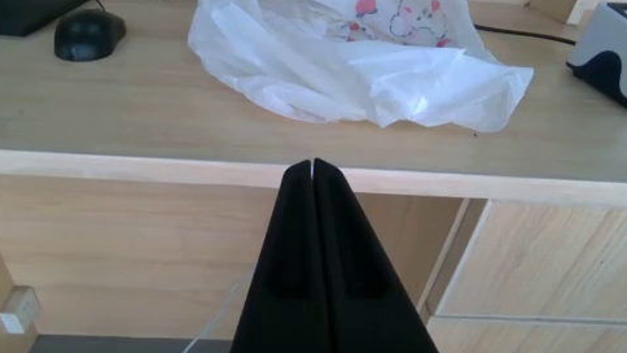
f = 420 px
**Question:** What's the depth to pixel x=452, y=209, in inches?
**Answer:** 12.7 inches

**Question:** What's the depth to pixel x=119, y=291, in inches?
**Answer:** 38.9 inches

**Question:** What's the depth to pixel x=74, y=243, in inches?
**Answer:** 35.0 inches

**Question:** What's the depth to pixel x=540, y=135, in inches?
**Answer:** 13.1 inches

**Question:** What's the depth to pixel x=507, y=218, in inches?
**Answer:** 11.9 inches

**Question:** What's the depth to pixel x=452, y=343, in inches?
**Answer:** 14.7 inches

